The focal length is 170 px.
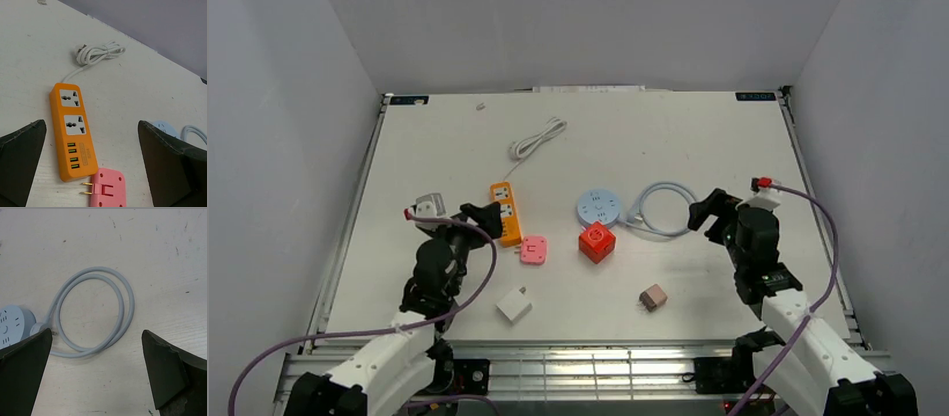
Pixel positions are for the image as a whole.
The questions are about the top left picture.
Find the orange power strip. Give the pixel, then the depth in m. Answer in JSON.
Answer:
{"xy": [72, 131], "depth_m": 0.258}

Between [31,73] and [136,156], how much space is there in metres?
0.26

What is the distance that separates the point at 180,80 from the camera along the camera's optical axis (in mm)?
652

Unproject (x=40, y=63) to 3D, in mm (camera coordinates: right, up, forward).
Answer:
(-126, 80, 334)

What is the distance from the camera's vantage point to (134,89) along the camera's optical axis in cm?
45.9

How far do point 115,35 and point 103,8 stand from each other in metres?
0.09

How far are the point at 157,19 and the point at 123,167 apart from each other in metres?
0.51

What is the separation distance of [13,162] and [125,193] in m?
0.24

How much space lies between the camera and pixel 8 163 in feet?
0.29

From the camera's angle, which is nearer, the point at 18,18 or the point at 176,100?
the point at 18,18

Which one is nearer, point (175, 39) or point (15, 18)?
point (15, 18)

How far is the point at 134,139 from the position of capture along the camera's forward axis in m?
0.36

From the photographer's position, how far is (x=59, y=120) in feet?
0.84

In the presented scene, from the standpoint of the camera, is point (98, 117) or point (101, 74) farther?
point (101, 74)

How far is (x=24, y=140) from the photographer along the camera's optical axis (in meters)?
0.11

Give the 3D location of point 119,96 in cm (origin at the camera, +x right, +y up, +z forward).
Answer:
(3.8, 1.7, 41.1)

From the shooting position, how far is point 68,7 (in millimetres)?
501

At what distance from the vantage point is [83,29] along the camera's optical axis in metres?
0.48
